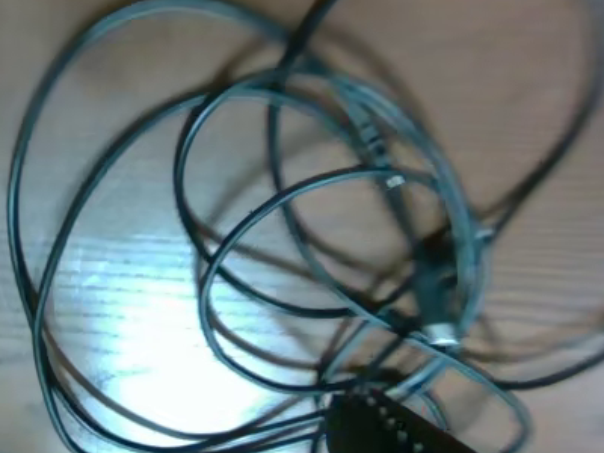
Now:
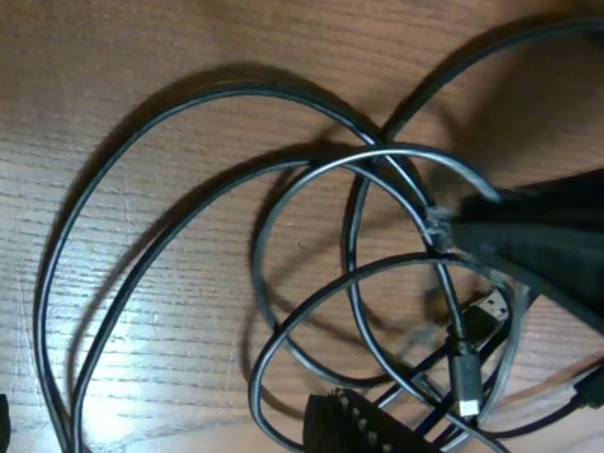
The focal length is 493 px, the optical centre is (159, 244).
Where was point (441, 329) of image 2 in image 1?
[410, 263]
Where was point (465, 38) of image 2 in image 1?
out of view
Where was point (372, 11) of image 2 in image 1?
out of view
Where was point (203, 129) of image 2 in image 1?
[110, 76]
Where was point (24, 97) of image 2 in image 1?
out of view
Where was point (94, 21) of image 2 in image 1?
out of view
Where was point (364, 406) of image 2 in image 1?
on the gripper
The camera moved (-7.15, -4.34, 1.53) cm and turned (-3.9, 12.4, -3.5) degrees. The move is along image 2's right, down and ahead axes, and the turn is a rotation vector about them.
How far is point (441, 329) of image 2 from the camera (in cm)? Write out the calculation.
Match in image 1: (410, 263)
Lens distortion: small
With the camera's turn undone = (410, 263) rotated by (3.9, -12.4, 3.5) degrees = (287, 240)
Disparity in x = 287 - 441 = -154 px
Pixels from centre = 287 - 159 = 128 px
Depth = (focal length * move right - pixels from centre * move ahead) / disparity = (493 * (-7.15) - 128 * 1.53) / (-154) = (-3524.95 - 195.84) / (-154) = -3720.79 / (-154) = 24.2 cm
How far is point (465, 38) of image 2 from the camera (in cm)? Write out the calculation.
Match in image 1: out of view, so can't triangulate
Depth ~ 17.5 cm
